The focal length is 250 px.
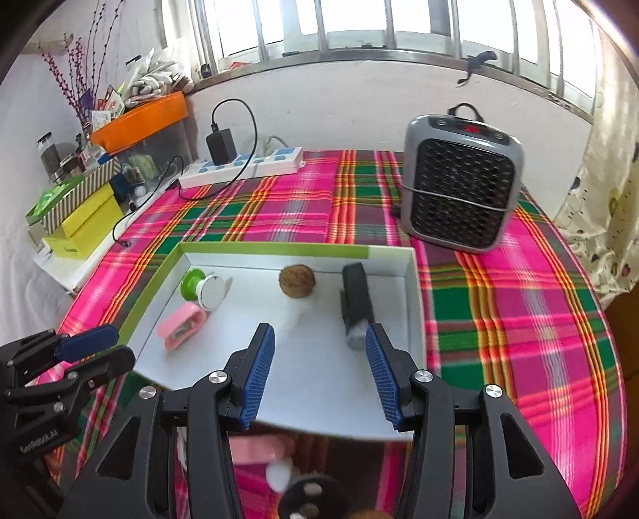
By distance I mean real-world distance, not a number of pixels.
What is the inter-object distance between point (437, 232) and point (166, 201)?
0.475 meters

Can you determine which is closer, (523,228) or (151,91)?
(523,228)

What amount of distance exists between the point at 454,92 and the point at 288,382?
54.7cm

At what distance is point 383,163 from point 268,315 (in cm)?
33.7

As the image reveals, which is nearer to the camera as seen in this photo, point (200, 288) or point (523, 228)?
point (200, 288)

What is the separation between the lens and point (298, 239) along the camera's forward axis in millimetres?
265

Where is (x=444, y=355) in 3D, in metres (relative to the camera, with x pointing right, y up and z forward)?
(0.095, -0.066, 0.160)

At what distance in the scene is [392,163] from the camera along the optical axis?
1.308 ft

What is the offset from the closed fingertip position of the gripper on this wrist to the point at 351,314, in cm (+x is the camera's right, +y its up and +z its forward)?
(2.2, 0.4, 3.8)

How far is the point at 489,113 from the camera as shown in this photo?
13.34 inches

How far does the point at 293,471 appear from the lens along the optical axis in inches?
4.07

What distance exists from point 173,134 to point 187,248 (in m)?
0.446

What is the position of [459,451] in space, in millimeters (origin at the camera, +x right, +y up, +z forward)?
(93, -121, 108)

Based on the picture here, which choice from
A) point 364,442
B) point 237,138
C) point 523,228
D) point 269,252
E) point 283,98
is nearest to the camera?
point 364,442

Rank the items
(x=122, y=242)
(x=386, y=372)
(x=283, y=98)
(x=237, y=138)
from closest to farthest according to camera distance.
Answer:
1. (x=386, y=372)
2. (x=122, y=242)
3. (x=283, y=98)
4. (x=237, y=138)

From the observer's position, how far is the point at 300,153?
418mm

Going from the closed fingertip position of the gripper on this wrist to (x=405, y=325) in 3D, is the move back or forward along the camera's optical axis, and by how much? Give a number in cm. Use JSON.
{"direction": "forward", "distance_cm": 5.1}

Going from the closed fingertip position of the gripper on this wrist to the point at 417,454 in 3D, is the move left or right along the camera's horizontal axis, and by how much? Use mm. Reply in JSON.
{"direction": "right", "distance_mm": 25}

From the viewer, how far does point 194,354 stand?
181 millimetres

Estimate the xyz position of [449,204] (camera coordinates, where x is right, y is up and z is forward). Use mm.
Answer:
(120, 58, 197)

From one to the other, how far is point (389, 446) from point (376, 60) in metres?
0.570

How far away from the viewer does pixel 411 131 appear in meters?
0.182

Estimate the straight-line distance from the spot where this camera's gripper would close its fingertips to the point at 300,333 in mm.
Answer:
62

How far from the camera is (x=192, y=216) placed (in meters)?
0.343

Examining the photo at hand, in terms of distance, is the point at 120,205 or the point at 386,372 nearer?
the point at 386,372

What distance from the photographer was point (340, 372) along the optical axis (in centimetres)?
16.2

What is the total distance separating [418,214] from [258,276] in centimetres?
16.6
